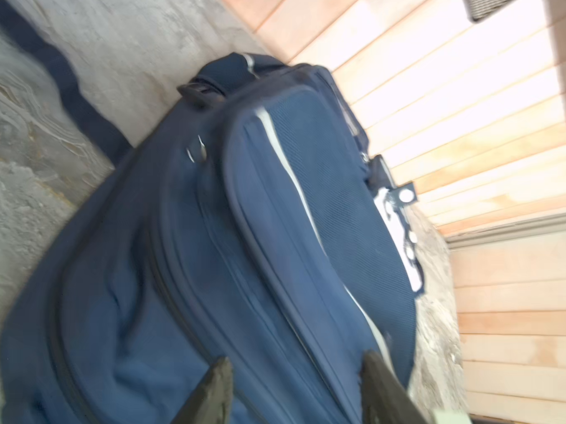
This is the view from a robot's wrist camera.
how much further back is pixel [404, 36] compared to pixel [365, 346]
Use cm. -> 23 centimeters
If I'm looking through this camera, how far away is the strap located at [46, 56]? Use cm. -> 24 centimeters
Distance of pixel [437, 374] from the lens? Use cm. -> 59 centimeters
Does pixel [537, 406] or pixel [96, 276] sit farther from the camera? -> pixel [537, 406]
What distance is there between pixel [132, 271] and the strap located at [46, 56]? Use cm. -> 20 centimeters
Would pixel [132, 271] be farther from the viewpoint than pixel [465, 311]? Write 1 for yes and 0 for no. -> 0
